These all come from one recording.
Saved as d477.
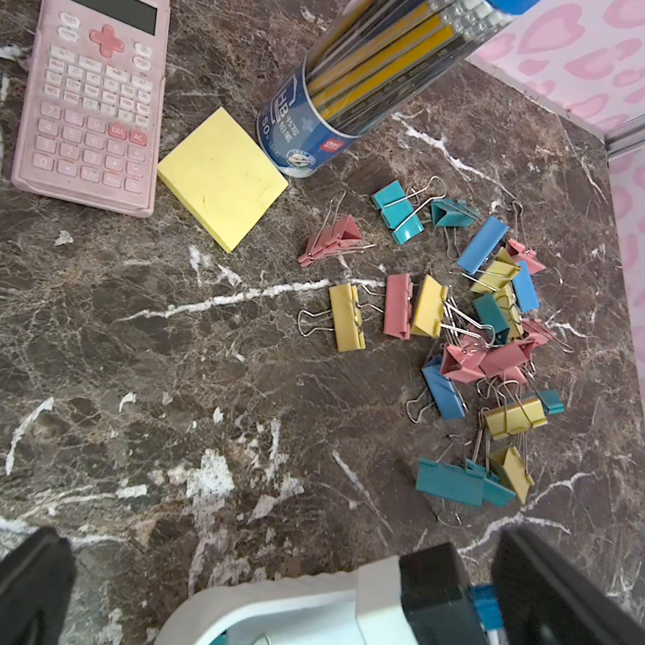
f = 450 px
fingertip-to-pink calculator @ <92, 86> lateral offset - Left: 4.8 inches.
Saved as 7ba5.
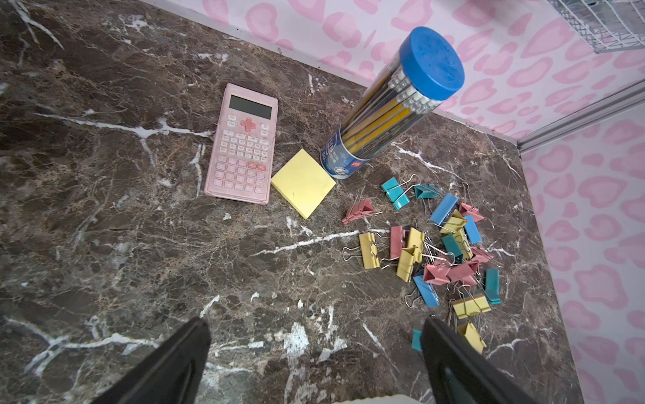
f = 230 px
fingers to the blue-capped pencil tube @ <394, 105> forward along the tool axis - 7.4 inches.
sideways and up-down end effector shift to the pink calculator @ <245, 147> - Left: 3.9 inches and up: 0.3 inches.
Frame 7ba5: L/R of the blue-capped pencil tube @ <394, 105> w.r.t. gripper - Right.
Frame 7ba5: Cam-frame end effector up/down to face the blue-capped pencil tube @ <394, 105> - Up.
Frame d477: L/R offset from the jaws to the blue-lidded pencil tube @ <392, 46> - Right: 2.4 inches.
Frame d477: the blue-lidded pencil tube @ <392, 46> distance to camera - 9.9 inches.
